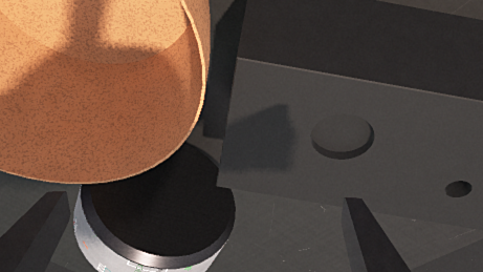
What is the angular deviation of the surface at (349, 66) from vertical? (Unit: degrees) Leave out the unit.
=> 0
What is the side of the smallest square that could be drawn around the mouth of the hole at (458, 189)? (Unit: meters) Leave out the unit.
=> 0.011
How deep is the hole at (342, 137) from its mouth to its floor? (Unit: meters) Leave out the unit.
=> 0.004
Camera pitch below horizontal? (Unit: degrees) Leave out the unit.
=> 45
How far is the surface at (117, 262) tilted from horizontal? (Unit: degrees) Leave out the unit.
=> 15
